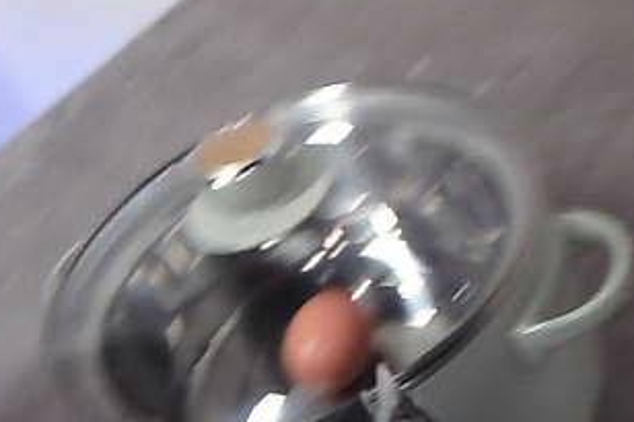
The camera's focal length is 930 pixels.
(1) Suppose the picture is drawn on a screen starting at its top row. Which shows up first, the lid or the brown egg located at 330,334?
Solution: the lid
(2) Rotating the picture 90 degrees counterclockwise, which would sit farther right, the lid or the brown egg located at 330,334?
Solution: the brown egg
